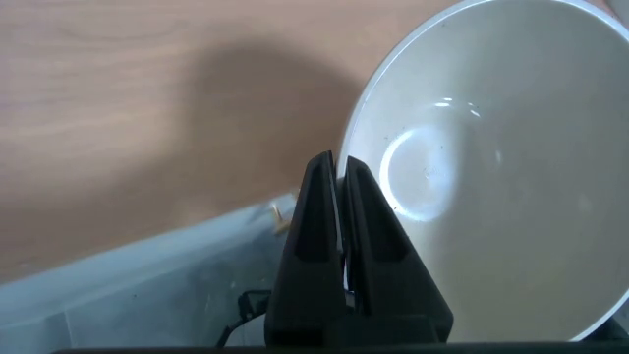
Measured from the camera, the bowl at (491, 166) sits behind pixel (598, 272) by 3 cm.
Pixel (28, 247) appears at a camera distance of 12 cm.
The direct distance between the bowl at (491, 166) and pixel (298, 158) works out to 11 cm.
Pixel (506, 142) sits 17 cm from the camera.
